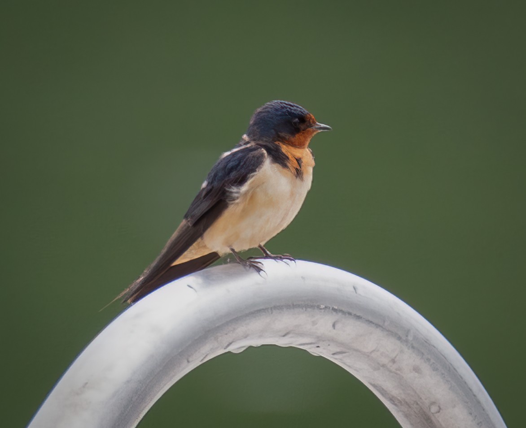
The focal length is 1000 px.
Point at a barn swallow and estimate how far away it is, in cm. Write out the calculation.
Position in the image: (242, 198)
Edges: (131, 302), (313, 116)
Span in the image = √((313 − 131)² + (302 − 116)²) = 260 px
Real span ≈ 12.4 cm
Distance from the camera = focal length × real span ÷ span in the image = 1000 × 12.4 ÷ 260 = 47.7 cm
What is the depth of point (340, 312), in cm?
33.2
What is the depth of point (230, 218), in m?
0.47
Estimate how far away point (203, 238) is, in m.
0.48
